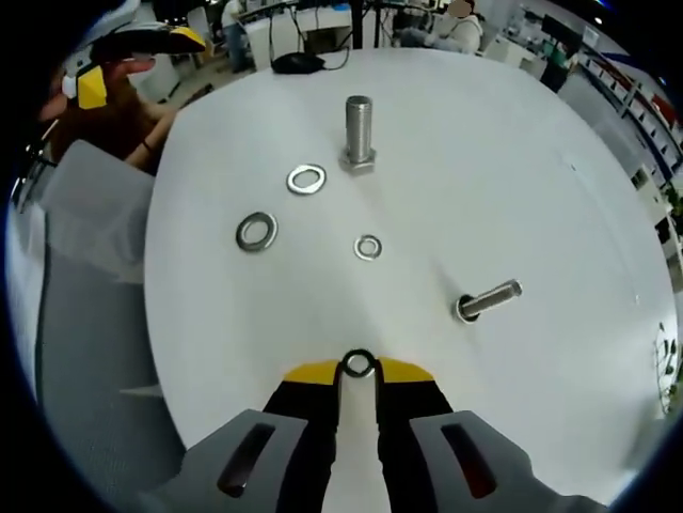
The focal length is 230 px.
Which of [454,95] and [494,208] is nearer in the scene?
[494,208]

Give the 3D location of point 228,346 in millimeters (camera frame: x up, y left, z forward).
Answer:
(-61, 85, 135)

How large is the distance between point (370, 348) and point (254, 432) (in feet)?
0.31

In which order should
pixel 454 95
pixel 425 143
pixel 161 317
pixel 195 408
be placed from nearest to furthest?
pixel 195 408 < pixel 161 317 < pixel 425 143 < pixel 454 95

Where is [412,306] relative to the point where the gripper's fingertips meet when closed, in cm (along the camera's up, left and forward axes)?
(3.2, -3.7, 1.8)

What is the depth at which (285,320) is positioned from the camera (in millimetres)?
142

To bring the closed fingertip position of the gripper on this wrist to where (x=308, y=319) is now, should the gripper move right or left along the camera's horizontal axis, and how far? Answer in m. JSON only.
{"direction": "left", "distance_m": 0.031}

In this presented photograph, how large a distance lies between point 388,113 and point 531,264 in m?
0.22

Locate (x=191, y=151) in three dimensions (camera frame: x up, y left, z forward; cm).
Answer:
(14.7, 21.4, 22.5)

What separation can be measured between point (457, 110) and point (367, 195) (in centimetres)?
21.0

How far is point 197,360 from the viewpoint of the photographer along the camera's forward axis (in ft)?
0.43

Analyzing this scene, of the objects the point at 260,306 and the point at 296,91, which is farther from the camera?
the point at 296,91

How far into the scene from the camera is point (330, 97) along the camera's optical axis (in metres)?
0.25

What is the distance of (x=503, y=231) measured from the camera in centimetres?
16.3

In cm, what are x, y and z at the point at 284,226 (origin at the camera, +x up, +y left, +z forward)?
(2.7, 5.1, 16.9)

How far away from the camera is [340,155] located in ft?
0.65

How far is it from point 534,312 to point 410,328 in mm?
110

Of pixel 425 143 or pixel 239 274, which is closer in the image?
pixel 239 274

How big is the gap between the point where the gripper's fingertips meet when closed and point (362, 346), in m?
0.01

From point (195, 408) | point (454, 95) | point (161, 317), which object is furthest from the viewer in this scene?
point (454, 95)

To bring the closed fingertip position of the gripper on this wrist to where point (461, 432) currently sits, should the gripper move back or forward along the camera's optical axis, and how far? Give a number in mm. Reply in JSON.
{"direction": "back", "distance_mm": 77}

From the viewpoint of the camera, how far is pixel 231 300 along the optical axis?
0.485 ft

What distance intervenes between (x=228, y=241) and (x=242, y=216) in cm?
2.5

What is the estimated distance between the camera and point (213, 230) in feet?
0.56

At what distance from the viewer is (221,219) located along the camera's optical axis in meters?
0.18

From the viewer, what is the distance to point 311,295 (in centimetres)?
14.8

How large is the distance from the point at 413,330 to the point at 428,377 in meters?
0.06
